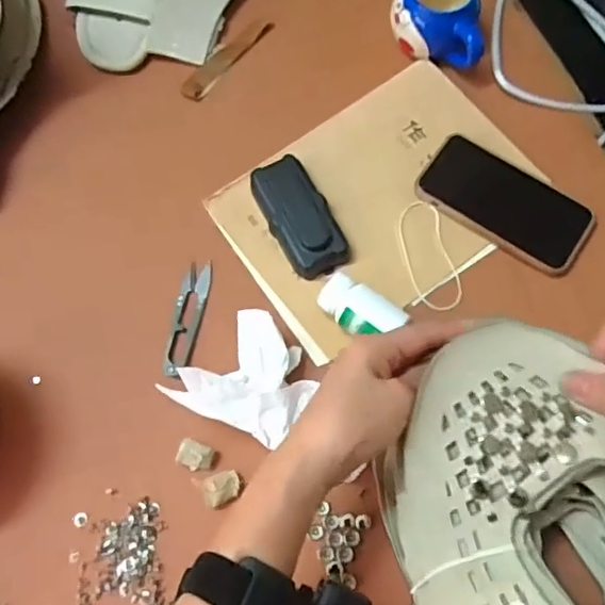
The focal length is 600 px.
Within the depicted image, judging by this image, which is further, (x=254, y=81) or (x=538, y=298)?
(x=254, y=81)

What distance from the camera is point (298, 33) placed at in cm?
60.5

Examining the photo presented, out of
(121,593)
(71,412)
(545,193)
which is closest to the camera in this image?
(121,593)

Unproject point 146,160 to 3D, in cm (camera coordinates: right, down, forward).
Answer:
(-14.3, -13.0, 55.3)

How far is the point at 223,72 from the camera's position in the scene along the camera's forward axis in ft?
1.922

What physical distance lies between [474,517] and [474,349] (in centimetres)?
9.9

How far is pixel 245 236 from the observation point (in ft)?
1.711

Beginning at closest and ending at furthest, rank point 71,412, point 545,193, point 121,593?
point 121,593 → point 71,412 → point 545,193

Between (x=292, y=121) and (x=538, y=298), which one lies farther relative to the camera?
(x=292, y=121)

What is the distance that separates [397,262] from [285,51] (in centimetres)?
25.1

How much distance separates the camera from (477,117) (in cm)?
55.9

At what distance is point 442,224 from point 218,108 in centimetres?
23.9

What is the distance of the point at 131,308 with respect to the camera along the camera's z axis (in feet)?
1.673

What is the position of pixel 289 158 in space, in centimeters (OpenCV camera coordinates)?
(-1.2, -12.5, 52.5)

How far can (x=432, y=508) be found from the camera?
364mm

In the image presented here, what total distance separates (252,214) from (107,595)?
1.035 feet

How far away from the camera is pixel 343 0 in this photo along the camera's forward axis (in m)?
0.616

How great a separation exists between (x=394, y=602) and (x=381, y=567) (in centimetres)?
2.4

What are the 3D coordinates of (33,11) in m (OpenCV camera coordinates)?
(-0.261, -0.283, 0.587)

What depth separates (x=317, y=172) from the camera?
0.530 meters

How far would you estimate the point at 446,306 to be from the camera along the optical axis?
499 mm

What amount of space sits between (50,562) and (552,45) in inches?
26.90

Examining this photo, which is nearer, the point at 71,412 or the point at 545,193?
the point at 71,412
